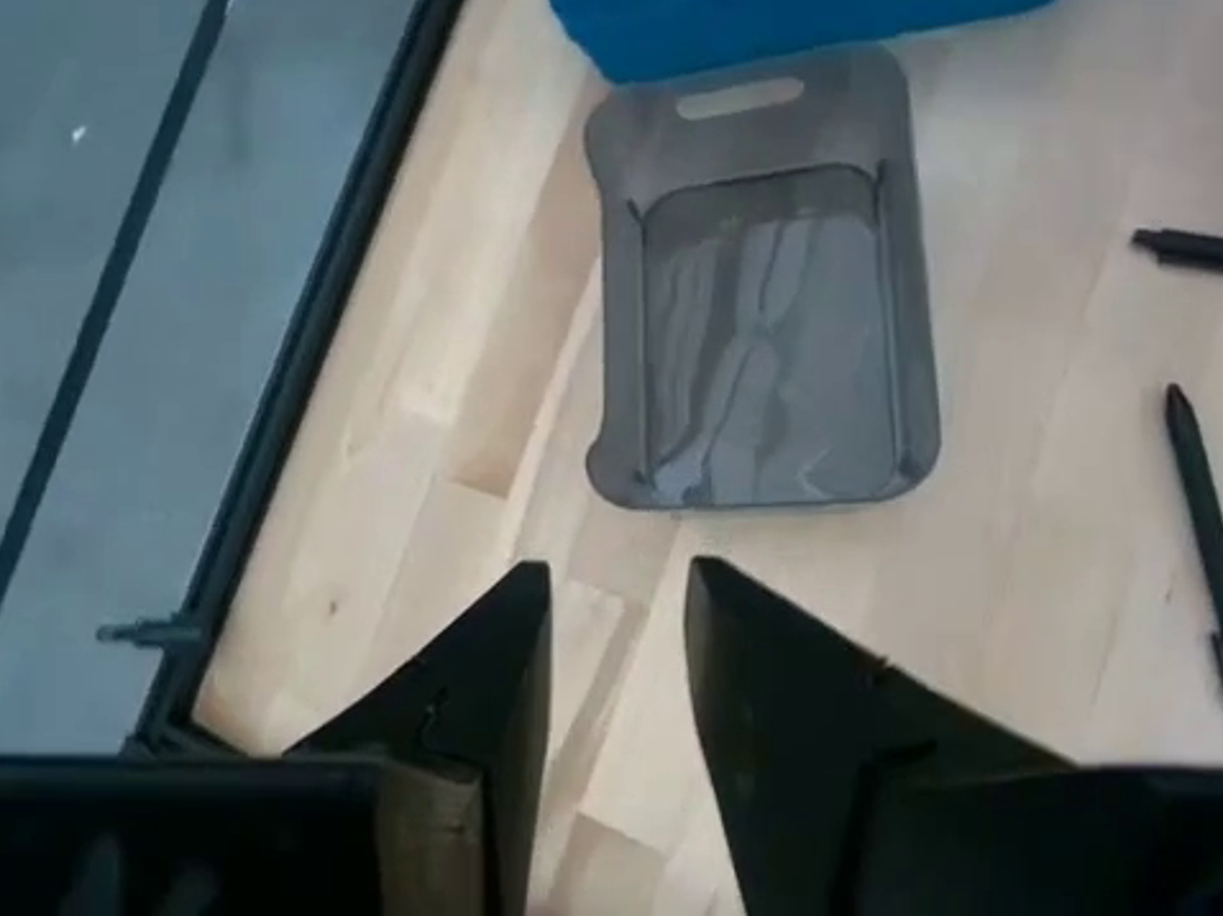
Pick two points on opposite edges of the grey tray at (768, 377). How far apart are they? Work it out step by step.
Actual size ≈ 20.5 cm
Edges: (728, 76), (769, 506)
Size in pixels = √((769 − 728)² + (506 − 76)²) = 432 px
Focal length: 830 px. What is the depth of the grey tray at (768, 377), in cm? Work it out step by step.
Distance = focal length × actual size ÷ size in pixels = 830 × 20.5 ÷ 432 = 39.4 cm
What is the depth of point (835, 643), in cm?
8.1
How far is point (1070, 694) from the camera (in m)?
0.347
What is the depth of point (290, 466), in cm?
50.9
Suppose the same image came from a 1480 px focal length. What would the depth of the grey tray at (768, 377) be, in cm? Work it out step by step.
Distance = focal length × actual size ÷ size in pixels = 1480 × 20.5 ÷ 432 = 70.2 cm
